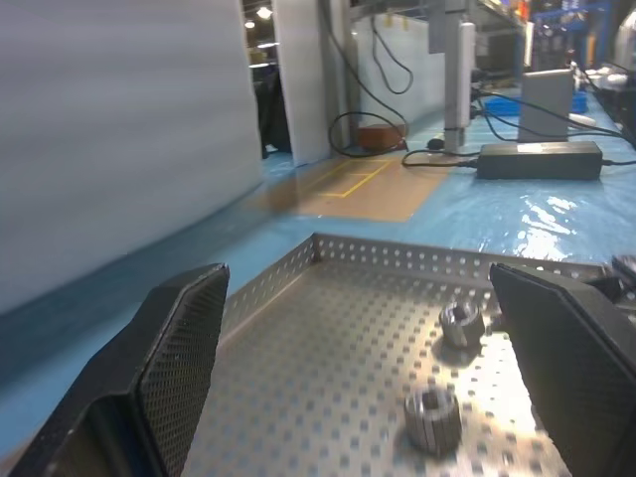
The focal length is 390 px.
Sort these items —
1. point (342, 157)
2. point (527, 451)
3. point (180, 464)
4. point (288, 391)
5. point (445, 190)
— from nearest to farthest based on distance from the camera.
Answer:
point (180, 464)
point (527, 451)
point (288, 391)
point (445, 190)
point (342, 157)

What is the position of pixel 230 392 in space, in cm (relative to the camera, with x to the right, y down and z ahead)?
(-7.5, 12.8, 32.8)

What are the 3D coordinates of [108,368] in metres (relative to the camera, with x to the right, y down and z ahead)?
(-0.034, 0.020, 0.061)

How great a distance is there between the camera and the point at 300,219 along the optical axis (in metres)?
0.680

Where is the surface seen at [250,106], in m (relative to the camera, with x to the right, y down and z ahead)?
(-0.149, -0.295, 0.849)

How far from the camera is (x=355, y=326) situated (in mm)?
388

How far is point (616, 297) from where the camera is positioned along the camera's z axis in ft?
1.145

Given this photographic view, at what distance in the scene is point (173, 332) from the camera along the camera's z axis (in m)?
0.069

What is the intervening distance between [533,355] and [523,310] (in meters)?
0.010

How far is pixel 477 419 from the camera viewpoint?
26.5 centimetres

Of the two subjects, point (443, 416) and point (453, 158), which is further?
point (453, 158)

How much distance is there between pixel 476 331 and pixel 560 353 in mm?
287

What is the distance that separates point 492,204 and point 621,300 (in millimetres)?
297

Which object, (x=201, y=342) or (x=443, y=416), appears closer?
(x=201, y=342)

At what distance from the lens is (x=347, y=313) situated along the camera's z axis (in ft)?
1.342

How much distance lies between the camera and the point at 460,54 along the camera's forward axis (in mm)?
818

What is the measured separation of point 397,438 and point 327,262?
0.902 ft

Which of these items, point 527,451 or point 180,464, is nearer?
point 180,464

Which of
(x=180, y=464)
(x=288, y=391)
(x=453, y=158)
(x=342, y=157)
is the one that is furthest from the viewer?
(x=342, y=157)

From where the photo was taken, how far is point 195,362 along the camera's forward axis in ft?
0.259

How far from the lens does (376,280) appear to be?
0.457 metres

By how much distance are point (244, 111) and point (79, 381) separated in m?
0.838

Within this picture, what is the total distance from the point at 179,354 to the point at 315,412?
25.1 cm
